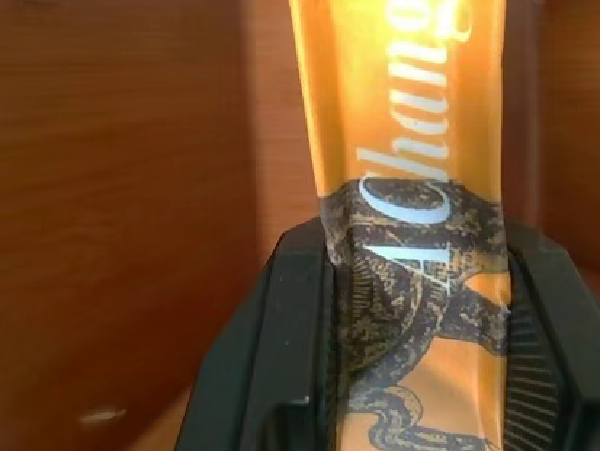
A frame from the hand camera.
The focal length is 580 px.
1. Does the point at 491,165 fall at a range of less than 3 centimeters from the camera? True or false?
false
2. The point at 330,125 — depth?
Looks like 6.9 centimeters.
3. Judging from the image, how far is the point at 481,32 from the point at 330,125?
2.1 centimeters
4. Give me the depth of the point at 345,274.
Around 7.4 centimeters.
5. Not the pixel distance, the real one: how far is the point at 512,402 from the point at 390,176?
Roughly 3.3 centimeters in a straight line.
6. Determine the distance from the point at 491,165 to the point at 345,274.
About 2.3 centimeters, straight-line.
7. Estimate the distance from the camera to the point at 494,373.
I'd say 7.3 centimeters.
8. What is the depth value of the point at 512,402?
I'd say 7.2 centimeters.
